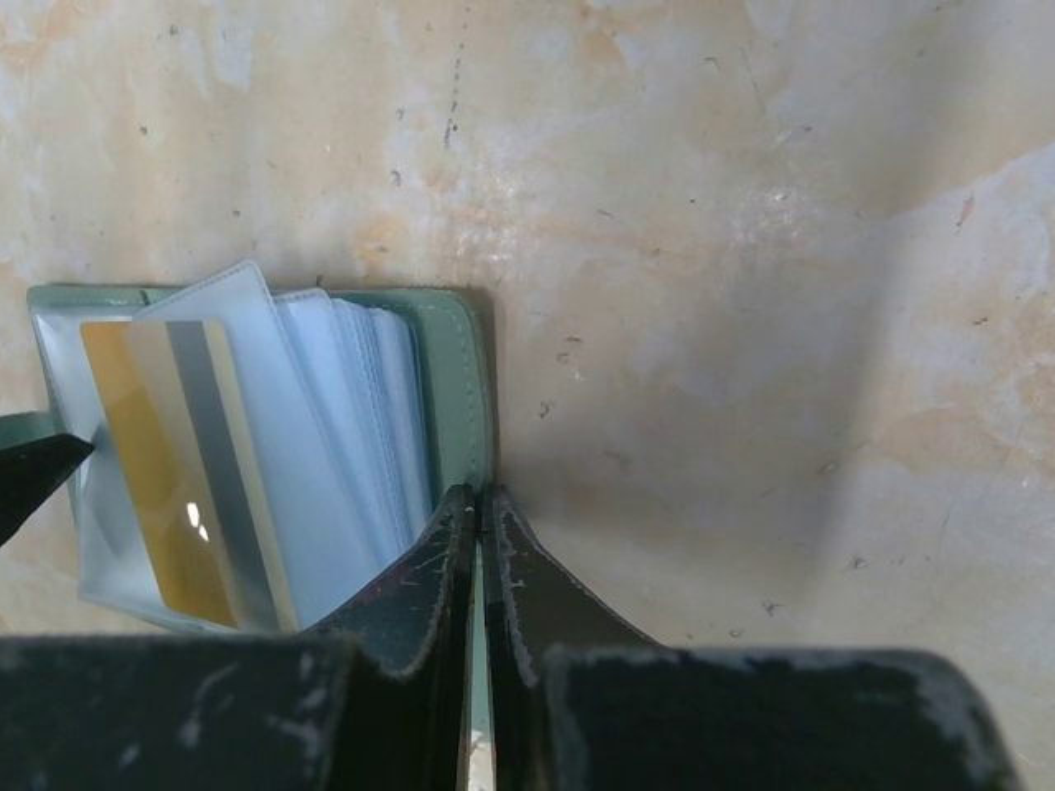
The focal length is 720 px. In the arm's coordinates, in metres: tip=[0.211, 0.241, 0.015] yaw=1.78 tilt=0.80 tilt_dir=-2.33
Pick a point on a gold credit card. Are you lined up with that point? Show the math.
Gold credit card: pixel (164, 363)
Where the gripper would land if lowered straight down: (491, 493)
Gap right in the picture ~ -0.083 m
Gap up in the picture ~ 0.023 m
Picture right, in the arm's axes = (cos(yaw), sin(yaw)) = (cos(1.78), sin(1.78)) = (-0.208, 0.978)
Picture up, in the arm's axes = (-sin(yaw), cos(yaw)) = (-0.978, -0.208)
Move = gap right * picture right + gap up * picture up = -0.083 * (-0.208, 0.978) + 0.023 * (-0.978, -0.208) = (-0.005, -0.086) m
Target = tip + move = (0.211, 0.241) + (-0.005, -0.086) = (0.206, 0.155) m
Distance to move = sqrt((-0.005)**2 + (-0.086)**2) = 0.086 m
Lined up (within 0.02 m)? 0.086 >= 0.02, so no
